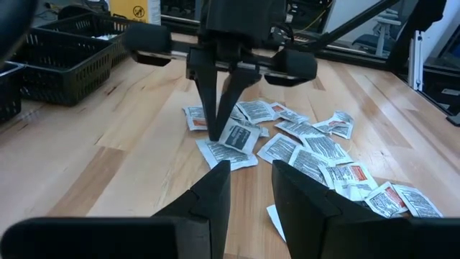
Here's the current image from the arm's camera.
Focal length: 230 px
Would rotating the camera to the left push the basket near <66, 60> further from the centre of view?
No.
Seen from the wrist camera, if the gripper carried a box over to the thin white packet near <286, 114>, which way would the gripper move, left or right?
Right.
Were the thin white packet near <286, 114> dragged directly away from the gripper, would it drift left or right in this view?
Right.
